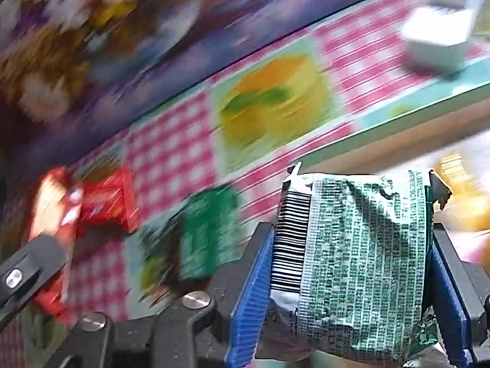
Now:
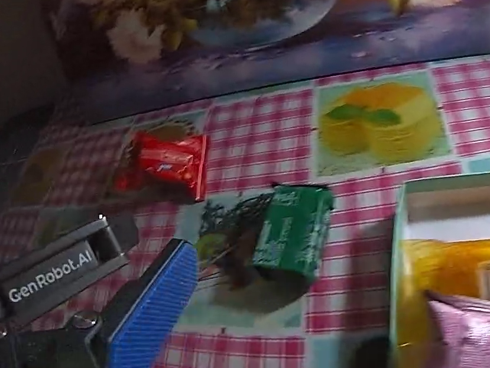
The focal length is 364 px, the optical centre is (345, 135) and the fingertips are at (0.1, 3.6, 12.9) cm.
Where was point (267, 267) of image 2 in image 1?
[195, 278]
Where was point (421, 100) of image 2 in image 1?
[307, 67]
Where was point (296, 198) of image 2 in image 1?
[206, 204]
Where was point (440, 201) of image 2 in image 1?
[339, 167]
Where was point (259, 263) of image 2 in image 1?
[187, 276]
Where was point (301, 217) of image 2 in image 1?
[212, 222]
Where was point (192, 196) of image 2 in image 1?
[126, 229]
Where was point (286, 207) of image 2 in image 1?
[198, 217]
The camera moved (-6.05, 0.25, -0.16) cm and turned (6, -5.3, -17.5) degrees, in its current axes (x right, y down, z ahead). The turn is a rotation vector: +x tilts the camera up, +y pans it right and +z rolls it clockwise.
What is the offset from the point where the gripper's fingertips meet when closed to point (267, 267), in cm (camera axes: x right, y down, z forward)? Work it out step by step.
In image 1: (195, 278)
Lens distortion: too large to triangulate
Estimated depth ≈ 22.3 cm
Right of the camera ≈ -5.1 cm
Down from the camera ≈ 8.7 cm
Offset = (right, down, depth) - fingertips = (-5.1, 8.7, 22.3) - (0.1, 3.6, 12.9) = (-5.2, 5.1, 9.4) cm
If I closed now, would that point be between the fingertips? no
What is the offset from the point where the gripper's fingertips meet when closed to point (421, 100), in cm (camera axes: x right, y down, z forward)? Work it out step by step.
In image 1: (307, 67)
Lens distortion: small
Corrected for the turn = (307, 67) rotated by (-6, 5.3, 17.5) degrees = (357, 102)
Shift in x = 357 - 421 = -64 px
Pixels from centre = 357 - 345 = 12 px
Depth = (focal length · move right - pixels from centre · move ahead) / shift = (364 · (-6.05) - 12 · (-0.16)) / (-64) = (-2202.2 - (-1.92)) / (-64) = -2200.28 / (-64) = 34.4 cm
Right of the camera = (x - centre x) · depth / focal length = (421 - 345) · 34.4 / 364 = 7.2 cm
Down from the camera = (y - centre y) · depth / focal length = (100 - 135) · 34.4 / 364 = -3.3 cm
Offset = (right, down, depth) - fingertips = (7.2, -3.3, 34.4) - (0.1, 3.6, 12.9) = (7.1, -6.9, 21.5) cm
If I closed now, would that point be between the fingertips? no
